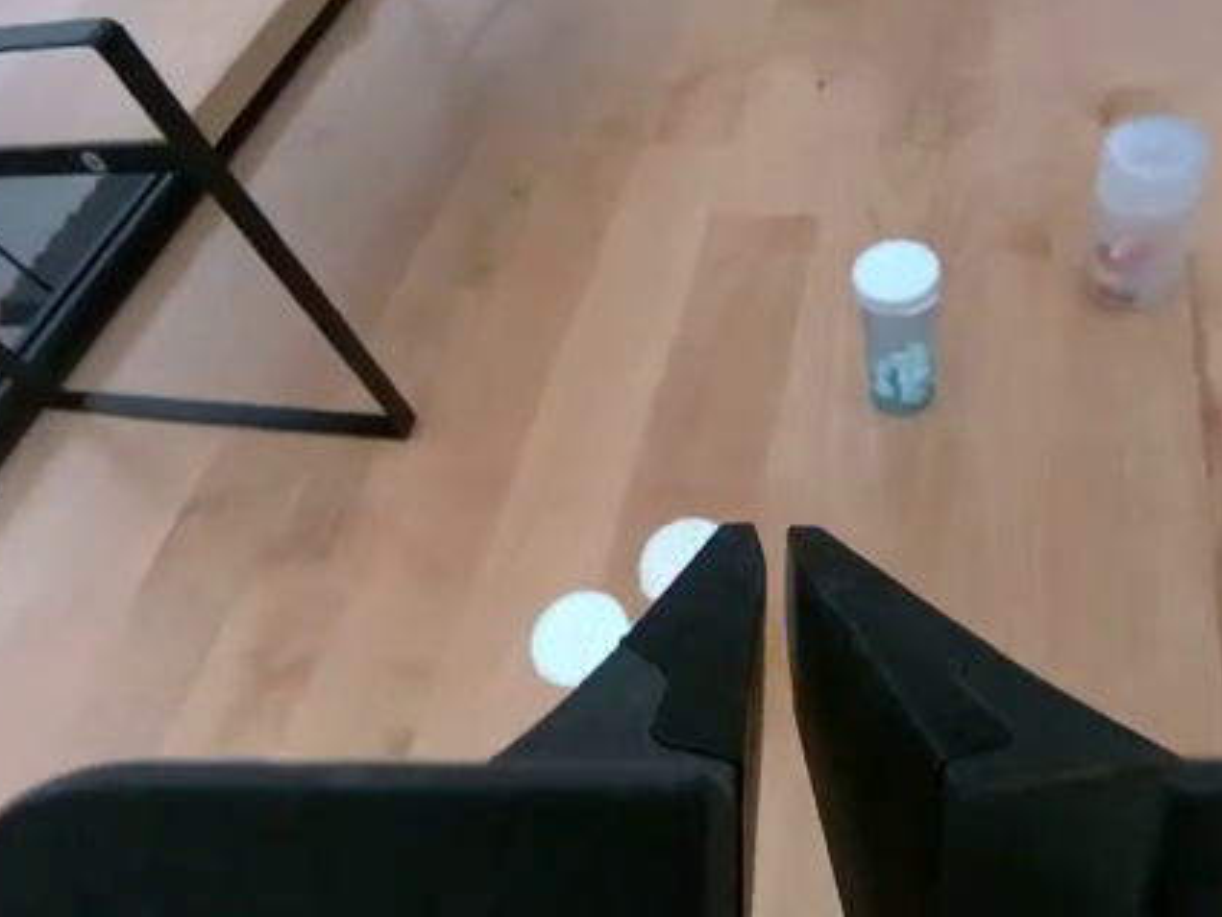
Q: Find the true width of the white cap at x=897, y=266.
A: 2.5 cm
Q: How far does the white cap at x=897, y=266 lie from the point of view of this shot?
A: 28.6 cm
